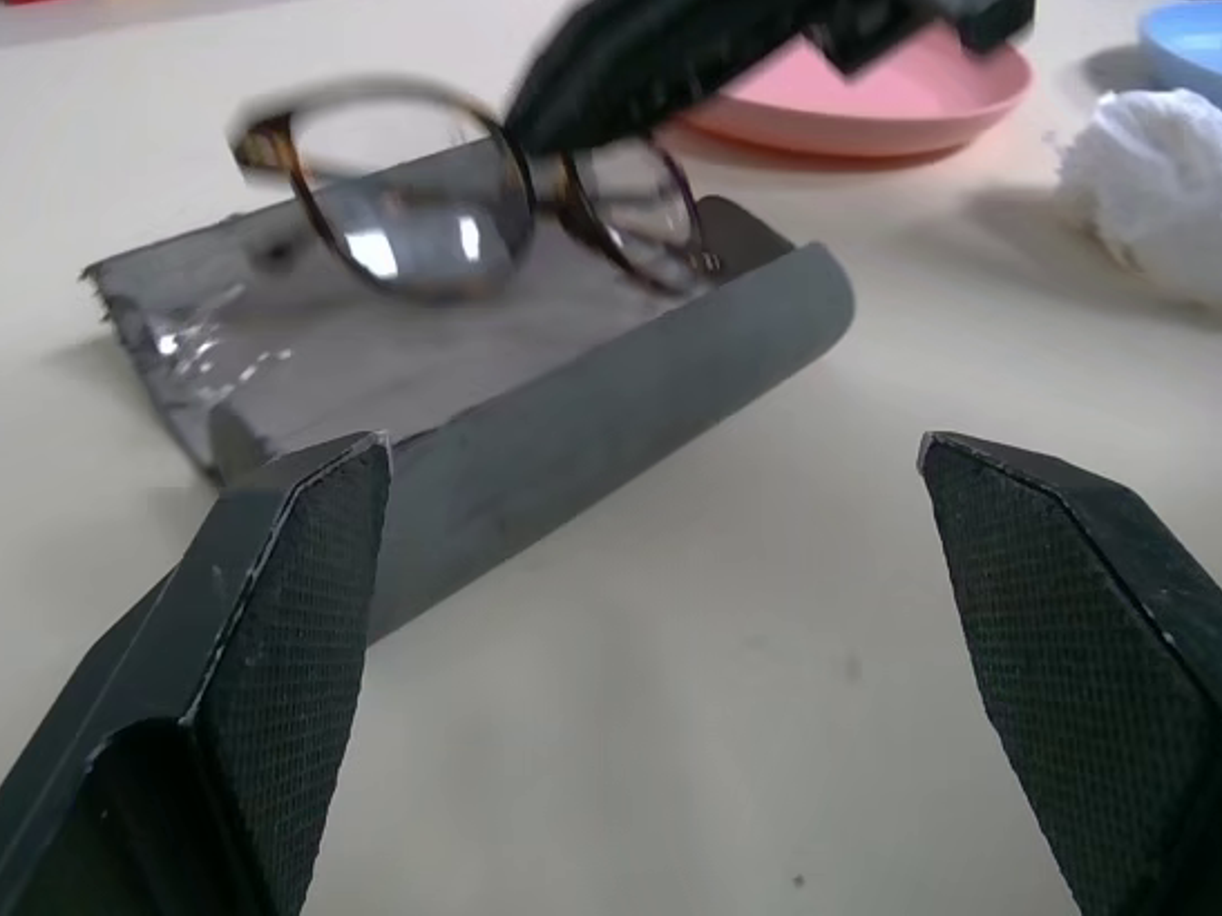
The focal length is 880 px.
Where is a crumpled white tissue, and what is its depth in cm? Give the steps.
Pixel: (1180, 179)
Endpoints: (1176, 92), (1176, 298)
Size in pixels = 298 − 92 = 206 px
Actual size ≈ 6.7 cm
Distance from the camera = focal length × actual size / size in pixels = 880 × 6.7 / 206 = 28.6 cm
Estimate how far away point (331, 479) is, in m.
0.085
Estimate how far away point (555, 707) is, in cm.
15.3
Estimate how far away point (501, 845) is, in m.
0.132
